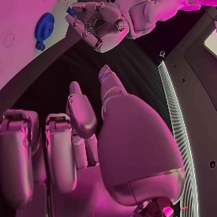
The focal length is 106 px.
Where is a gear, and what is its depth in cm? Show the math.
Pixel: (44, 27)
Edge pixels: (37, 40), (51, 14)
Size in pixels = √((51 − 37)² + (40 − 14)²) = 30 px
Actual size ≈ 5.9 cm
Depth = focal length × actual size ÷ size in pixels = 106 × 5.9 ÷ 30 = 20.8 cm
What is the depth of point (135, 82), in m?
1.418
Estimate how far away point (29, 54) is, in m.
0.223
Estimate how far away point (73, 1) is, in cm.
26.9
